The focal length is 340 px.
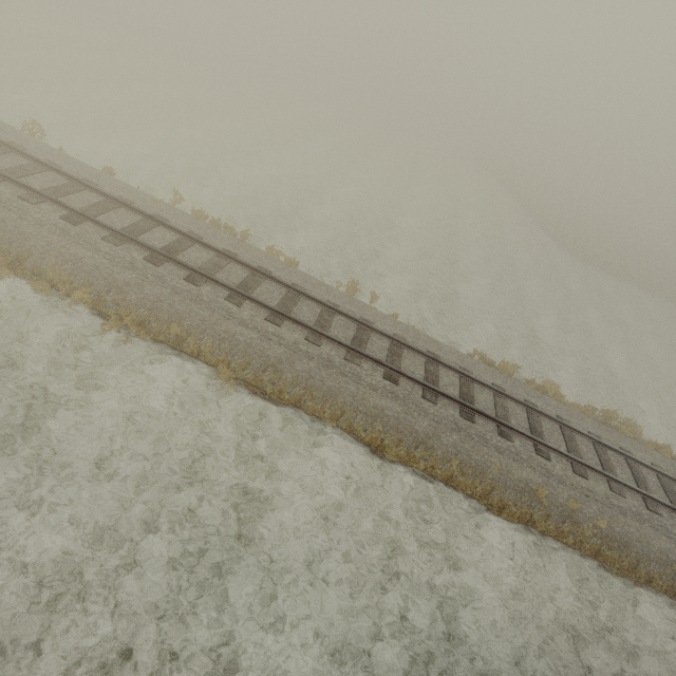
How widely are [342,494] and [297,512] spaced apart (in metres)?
1.31

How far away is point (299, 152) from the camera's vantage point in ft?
89.1

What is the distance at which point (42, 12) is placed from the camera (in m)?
27.3

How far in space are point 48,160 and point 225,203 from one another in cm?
681

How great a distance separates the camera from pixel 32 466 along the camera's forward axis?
22.5 ft

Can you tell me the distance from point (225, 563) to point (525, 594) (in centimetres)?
761

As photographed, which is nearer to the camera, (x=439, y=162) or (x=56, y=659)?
(x=56, y=659)

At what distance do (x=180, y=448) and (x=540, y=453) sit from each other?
1098 cm

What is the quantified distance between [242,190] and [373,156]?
21.3 metres

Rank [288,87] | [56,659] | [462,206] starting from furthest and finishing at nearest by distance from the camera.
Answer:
[288,87], [462,206], [56,659]

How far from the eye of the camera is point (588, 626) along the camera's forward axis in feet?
28.6

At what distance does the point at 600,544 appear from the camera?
10.1m

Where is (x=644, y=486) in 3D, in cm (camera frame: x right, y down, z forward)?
(1091, 528, 1202)

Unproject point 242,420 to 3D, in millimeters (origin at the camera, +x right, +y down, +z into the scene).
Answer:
(-2605, 2260, 9211)

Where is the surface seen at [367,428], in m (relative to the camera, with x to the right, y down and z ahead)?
(0.85, 2.66, 9.95)

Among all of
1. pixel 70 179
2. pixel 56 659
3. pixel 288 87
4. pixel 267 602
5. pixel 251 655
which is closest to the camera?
pixel 56 659

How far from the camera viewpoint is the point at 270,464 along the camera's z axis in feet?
28.5

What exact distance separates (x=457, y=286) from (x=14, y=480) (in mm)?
19906

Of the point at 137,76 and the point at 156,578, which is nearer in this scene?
the point at 156,578

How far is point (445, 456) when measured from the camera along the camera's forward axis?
10039mm

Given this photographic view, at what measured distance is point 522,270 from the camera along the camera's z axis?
86.4 feet

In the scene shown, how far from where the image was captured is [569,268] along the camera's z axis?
105 ft

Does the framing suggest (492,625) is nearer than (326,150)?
Yes
